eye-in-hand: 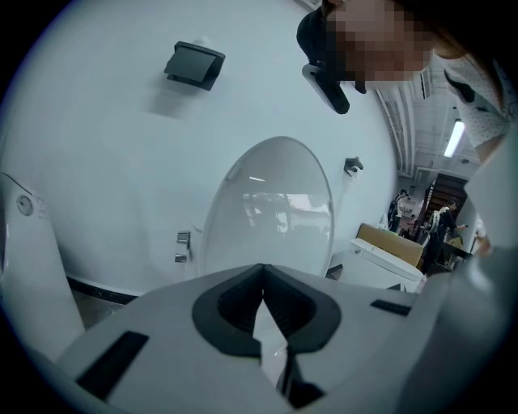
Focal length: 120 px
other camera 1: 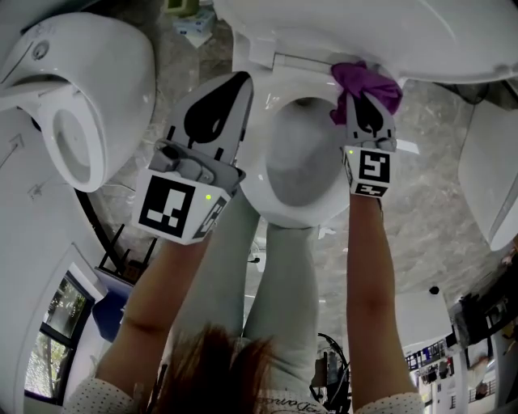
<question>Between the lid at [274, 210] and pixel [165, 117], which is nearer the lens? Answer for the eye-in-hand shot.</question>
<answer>lid at [274, 210]</answer>
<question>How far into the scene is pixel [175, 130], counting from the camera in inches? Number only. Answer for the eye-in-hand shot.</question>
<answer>12.6</answer>
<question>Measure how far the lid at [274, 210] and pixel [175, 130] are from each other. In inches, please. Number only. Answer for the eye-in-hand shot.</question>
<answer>16.5</answer>
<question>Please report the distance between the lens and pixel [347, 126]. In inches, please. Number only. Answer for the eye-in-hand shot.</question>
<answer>28.4</answer>
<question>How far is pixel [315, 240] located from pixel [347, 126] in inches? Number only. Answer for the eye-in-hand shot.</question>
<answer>38.5</answer>
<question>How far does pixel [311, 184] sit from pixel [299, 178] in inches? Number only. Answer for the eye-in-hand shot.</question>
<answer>1.9</answer>
